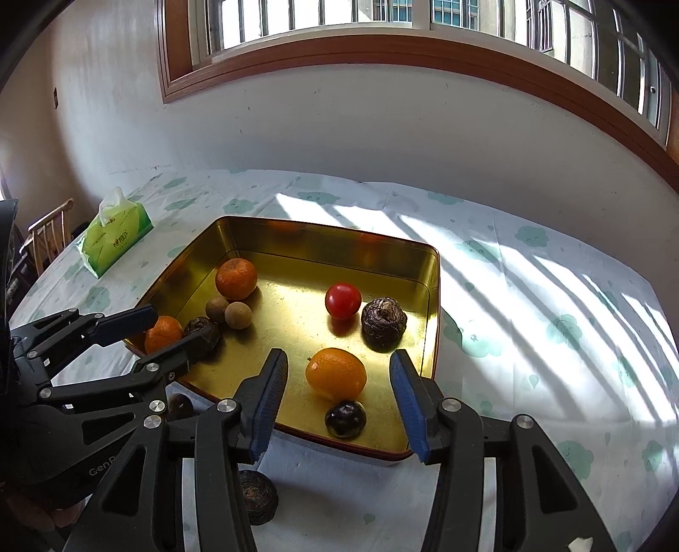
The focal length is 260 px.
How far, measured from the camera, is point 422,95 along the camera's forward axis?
14.93 inches

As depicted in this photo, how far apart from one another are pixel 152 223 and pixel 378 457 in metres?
0.49

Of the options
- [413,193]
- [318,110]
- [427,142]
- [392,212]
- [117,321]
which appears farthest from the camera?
[318,110]

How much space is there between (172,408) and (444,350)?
0.22m

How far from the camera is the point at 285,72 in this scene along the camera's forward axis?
42.9 cm

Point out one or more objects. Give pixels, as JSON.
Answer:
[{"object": "wood-framed barred window", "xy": [382, 25]}]

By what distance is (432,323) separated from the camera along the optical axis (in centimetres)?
19.2

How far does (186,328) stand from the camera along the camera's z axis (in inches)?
7.80

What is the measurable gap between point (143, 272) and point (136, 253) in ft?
0.21

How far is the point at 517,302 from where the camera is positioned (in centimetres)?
23.4

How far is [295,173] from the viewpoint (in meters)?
0.45

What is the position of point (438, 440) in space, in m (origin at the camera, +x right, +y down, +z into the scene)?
(0.029, 0.045, 0.063)

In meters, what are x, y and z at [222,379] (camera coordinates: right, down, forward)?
(-0.094, 0.075, 0.188)

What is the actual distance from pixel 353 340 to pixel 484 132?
0.47 m

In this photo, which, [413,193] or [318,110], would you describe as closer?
[413,193]

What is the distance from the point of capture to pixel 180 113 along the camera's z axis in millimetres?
580

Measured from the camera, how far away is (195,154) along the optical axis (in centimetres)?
68.1

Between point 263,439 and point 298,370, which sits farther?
point 298,370
